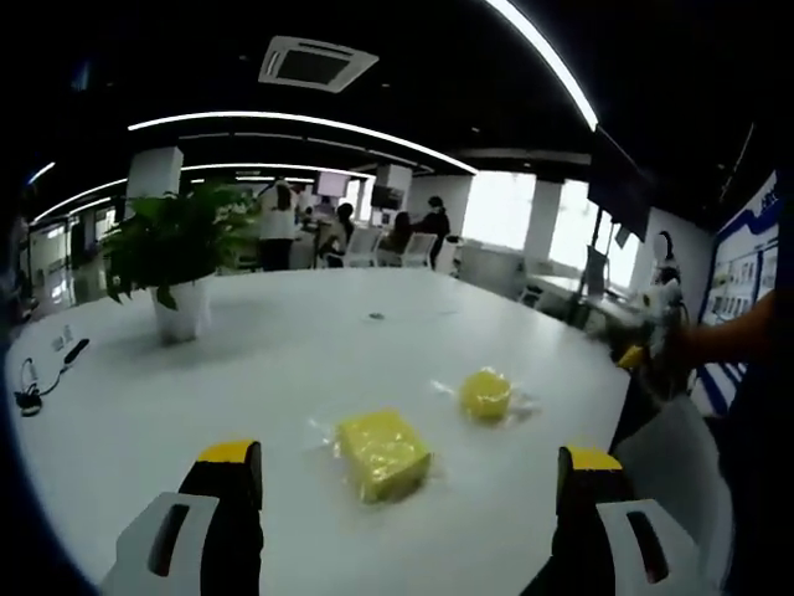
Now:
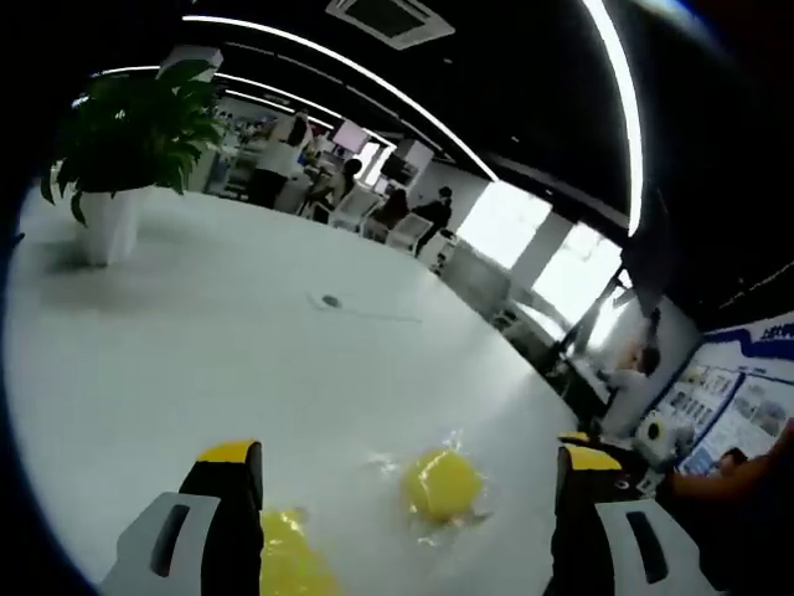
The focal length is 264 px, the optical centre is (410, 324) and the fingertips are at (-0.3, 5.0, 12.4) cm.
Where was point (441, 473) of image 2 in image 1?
[480, 384]
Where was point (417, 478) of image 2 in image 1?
[467, 393]
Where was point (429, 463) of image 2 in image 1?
[473, 379]
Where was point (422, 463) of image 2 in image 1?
[468, 381]
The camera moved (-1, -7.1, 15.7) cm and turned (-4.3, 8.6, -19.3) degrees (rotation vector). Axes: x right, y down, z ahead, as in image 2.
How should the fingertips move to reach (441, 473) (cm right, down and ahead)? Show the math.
Match in image 1: (480, 384)
Lens distortion: too large to triangulate
Depth by eye ~ 23.9 cm
Right of the camera ~ 3.1 cm
Down from the camera ~ 15.3 cm
Offset = (right, down, depth) - fingertips = (3.1, 15.3, 23.9) - (-0.3, 5.0, 12.4) = (3.4, 10.3, 11.5) cm
Is that point where the fingertips would close? no
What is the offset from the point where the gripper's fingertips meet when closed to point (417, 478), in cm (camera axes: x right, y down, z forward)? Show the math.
Match in image 1: (467, 393)
Lens distortion: too large to triangulate
Depth by eye ~ 22.9 cm
Right of the camera ~ 0.7 cm
Down from the camera ~ 15.2 cm
Offset = (right, down, depth) - fingertips = (0.7, 15.2, 22.9) - (-0.3, 5.0, 12.4) = (1.0, 10.2, 10.5) cm
Is that point where the fingertips would close? no
